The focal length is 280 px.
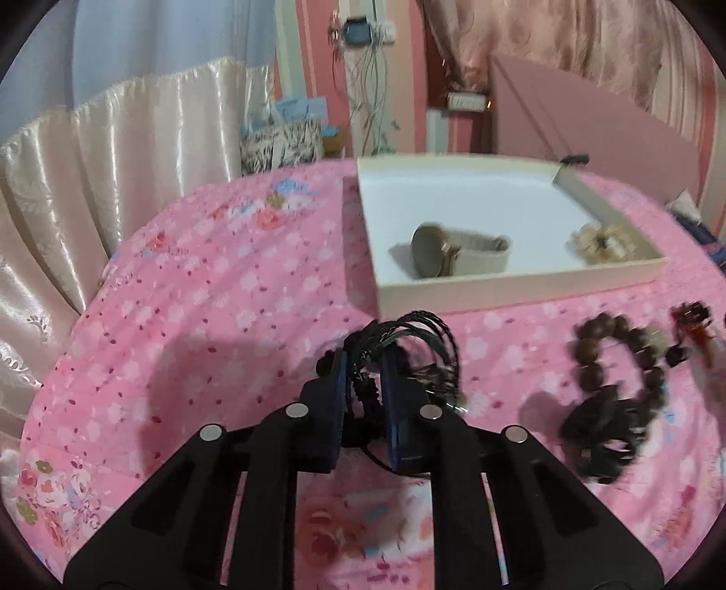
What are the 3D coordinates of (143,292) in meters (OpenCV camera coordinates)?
(-0.213, 0.003, 0.211)

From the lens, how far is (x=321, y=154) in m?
0.661

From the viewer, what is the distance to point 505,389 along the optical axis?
5.57 inches

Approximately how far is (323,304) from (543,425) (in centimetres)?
16.8

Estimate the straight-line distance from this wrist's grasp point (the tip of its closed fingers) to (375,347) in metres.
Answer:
0.010

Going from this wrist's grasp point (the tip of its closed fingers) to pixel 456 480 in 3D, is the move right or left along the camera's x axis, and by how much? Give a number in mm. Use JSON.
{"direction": "right", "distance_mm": 22}

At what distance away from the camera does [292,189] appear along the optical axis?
13.07 inches

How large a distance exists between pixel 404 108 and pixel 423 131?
123mm

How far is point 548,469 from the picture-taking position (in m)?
0.049

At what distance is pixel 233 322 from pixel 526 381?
0.203 meters

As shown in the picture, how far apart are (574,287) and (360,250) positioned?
187mm

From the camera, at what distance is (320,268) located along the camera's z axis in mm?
231

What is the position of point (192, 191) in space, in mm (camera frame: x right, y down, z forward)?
(-303, -174, 408)

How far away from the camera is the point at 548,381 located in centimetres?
14.0

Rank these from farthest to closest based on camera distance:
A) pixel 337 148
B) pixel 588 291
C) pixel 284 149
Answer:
pixel 337 148, pixel 284 149, pixel 588 291

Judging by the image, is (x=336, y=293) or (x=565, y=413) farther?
(x=336, y=293)

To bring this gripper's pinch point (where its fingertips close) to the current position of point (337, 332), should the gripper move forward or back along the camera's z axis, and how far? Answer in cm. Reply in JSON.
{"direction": "forward", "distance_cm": 5.2}

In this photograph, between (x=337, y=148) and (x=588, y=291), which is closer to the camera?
(x=588, y=291)

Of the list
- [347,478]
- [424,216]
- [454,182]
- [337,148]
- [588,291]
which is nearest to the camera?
[347,478]

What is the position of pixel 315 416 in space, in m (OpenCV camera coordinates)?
(-0.014, 0.038, 0.077)

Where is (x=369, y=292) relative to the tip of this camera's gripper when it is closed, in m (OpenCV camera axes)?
(0.005, -0.032, 0.077)

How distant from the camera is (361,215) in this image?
29.0cm

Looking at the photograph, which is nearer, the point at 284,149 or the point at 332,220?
the point at 332,220

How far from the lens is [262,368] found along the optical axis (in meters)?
0.164

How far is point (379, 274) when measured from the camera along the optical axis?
22.0cm

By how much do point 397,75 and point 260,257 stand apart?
3.130 ft
